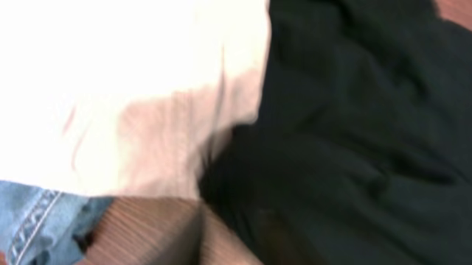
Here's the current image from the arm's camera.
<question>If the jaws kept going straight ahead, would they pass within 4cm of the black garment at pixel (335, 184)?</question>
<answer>No</answer>
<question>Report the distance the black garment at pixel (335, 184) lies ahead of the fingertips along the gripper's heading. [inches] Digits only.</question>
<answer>3.6</answer>
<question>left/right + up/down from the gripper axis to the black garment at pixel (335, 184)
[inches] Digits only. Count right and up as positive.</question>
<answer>[3.3, -2.2]</answer>
